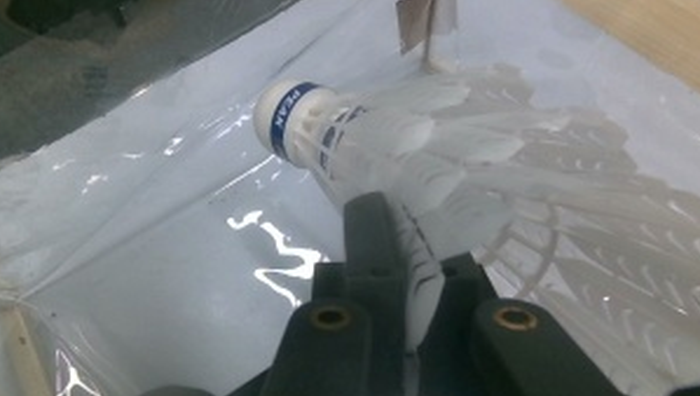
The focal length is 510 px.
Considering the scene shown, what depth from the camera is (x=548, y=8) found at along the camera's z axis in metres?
0.303

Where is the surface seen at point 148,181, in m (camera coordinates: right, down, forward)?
(-0.101, -0.008, 0.255)

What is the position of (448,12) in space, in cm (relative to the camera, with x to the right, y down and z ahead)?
(4.9, -9.2, 25.3)

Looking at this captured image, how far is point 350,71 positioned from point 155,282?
0.492 feet

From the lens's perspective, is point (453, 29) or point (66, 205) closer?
point (66, 205)

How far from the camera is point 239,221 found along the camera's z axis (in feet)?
0.793

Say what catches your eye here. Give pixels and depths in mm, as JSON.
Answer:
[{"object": "shuttlecock", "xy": [436, 158], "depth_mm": 142}]

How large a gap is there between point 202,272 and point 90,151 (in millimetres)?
99

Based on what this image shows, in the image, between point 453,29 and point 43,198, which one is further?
point 453,29

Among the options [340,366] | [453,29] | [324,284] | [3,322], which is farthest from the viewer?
[453,29]

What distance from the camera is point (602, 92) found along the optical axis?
26.8cm

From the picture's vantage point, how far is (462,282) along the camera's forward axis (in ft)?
0.259

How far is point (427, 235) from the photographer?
0.313 ft

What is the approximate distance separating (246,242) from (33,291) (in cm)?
9.6

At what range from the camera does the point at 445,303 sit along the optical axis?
0.078 meters

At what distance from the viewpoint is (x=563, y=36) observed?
29.0 centimetres

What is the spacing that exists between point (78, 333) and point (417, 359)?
18.6 centimetres

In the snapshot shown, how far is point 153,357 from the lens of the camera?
0.209m
